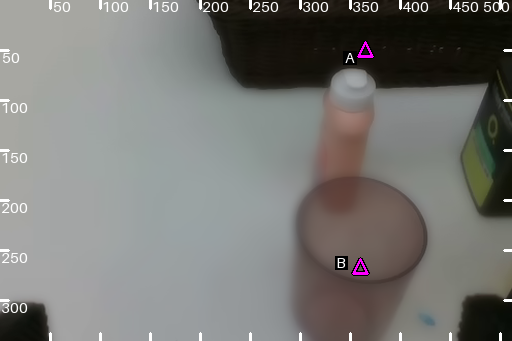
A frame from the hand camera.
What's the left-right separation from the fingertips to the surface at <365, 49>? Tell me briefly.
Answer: 107 millimetres right, more or less.
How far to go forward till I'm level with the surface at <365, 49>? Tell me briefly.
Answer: 418 millimetres along the approach axis.
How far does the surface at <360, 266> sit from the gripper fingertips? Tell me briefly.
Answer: Around 268 millimetres to the surface at <360, 266>.
